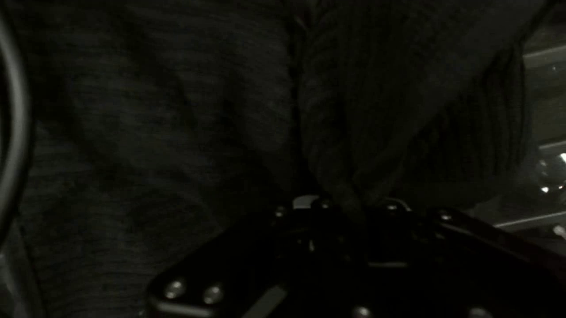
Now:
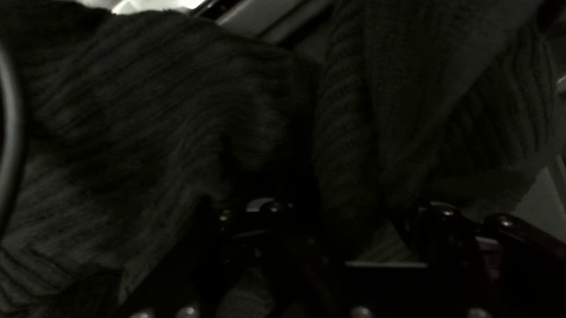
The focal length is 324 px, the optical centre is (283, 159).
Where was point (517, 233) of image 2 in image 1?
on the gripper
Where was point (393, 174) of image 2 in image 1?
moved
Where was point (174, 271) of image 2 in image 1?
on the gripper
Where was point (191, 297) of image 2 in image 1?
on the gripper
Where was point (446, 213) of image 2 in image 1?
on the gripper
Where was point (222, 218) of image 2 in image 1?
on the gripper
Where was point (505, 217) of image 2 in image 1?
on the gripper
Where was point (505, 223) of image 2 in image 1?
on the gripper
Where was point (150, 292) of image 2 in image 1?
on the gripper
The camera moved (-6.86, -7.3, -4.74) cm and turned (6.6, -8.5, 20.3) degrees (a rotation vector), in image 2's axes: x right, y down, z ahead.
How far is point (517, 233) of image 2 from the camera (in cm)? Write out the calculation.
Match in image 1: it moves with the camera, so can't triangulate
Estimated depth ≈ 11.0 cm
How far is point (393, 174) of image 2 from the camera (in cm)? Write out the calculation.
Match in image 1: it moved, so can't triangulate
Estimated depth ≈ 12.8 cm
